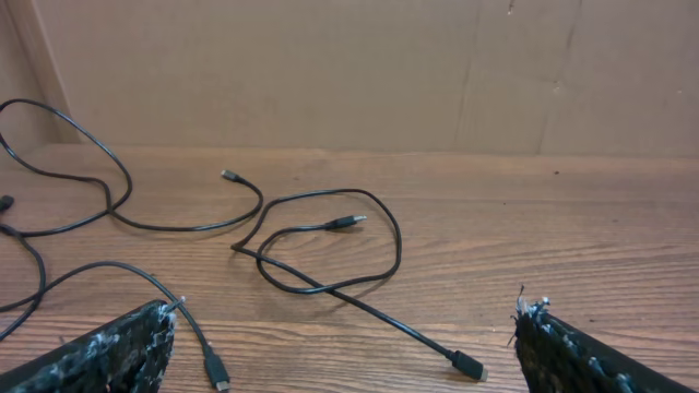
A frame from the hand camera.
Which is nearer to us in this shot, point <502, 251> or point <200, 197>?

Point <502, 251>

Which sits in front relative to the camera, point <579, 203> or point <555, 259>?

Point <555, 259>

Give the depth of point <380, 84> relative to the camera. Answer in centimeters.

57.3 cm

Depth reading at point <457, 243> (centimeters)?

39.5 cm

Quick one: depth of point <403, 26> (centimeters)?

53.0 cm

